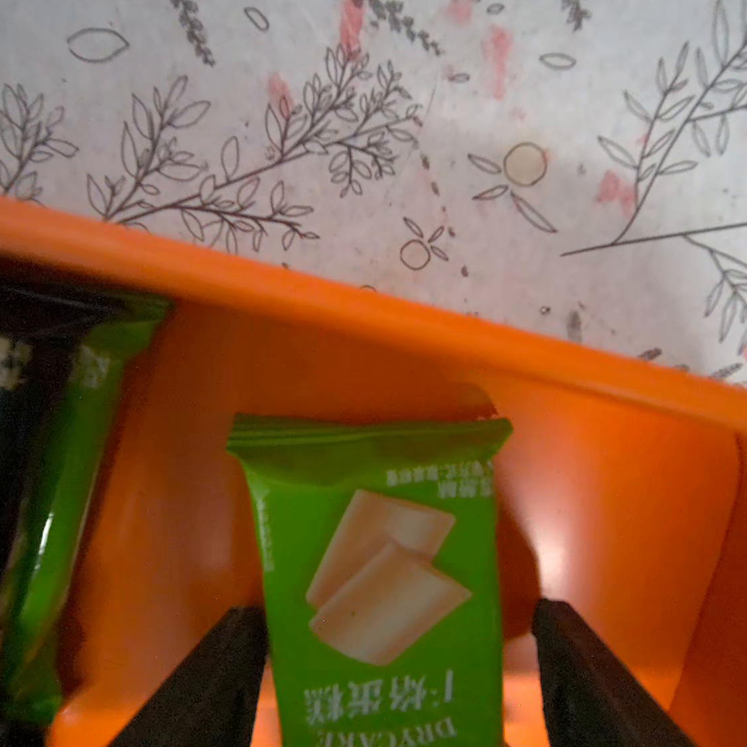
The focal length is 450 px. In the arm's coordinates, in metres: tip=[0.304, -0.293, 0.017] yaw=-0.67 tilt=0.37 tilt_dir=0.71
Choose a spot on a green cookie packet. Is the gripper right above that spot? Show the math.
Green cookie packet: pixel (380, 573)
Going straight down, the gripper lands at: (387, 619)
Gap right in the image ≈ -0.002 m
Gap up in the image ≈ 0.019 m
Image right, in the arm's axes = (cos(yaw), sin(yaw)) = (cos(-0.67), sin(-0.67)) = (0.784, -0.621)
Image up, in the arm's axes = (-sin(yaw), cos(yaw)) = (0.621, 0.784)
Move = gap right × image right + gap up × image up = -0.002 × (0.784, -0.621) + 0.019 × (0.621, 0.784) = (0.010, 0.016) m
Target = tip + move = (0.304, -0.293) + (0.010, 0.016) = (0.314, -0.277) m
Distance to move = √(0.010² + 0.016²) = 0.019 m
Lined up (within 0.02 m)? 0.019 < 0.02, so yes
